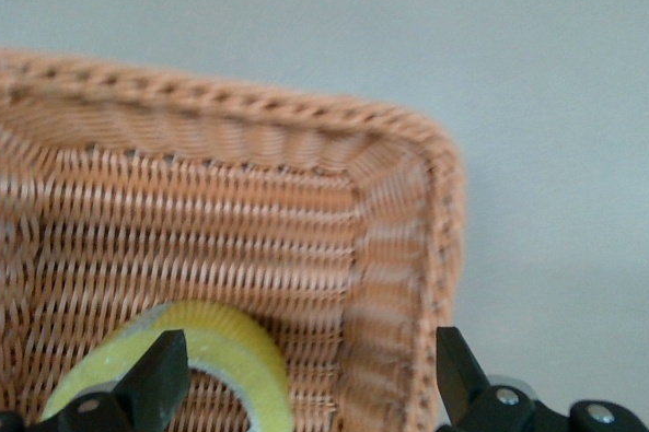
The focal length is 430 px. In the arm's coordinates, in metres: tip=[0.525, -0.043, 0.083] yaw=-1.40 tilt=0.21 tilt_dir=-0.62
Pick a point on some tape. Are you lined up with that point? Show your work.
Tape: at (222, 350)
Going straight down, the gripper lands at: (298, 290)
Error right in the image ≈ -0.038 m
Error up in the image ≈ -0.017 m
Image right, in the arm's axes = (cos(yaw), sin(yaw)) = (cos(-1.40), sin(-1.40)) = (0.170, -0.985)
Image up, in the arm's axes = (-sin(yaw), cos(yaw)) = (0.985, 0.170)
Move = error right · image right + error up · image up = -0.038 · (0.170, -0.985) + (-0.017) · (0.985, 0.170) = (-0.023, 0.035) m
New position = tip + move = (0.525, -0.043) + (-0.023, 0.035) = (0.502, -0.008) m
Distance to move = √((-0.023)² + 0.035²) = 0.042 m
Lined up (within 0.02 m)? 0.042 ≥ 0.02, so no
